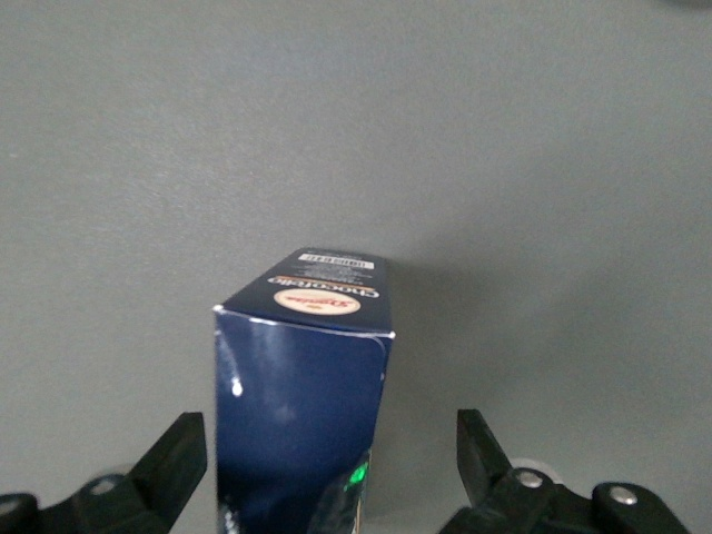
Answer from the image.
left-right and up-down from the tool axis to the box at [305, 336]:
0.000 m to the left / 0.048 m up
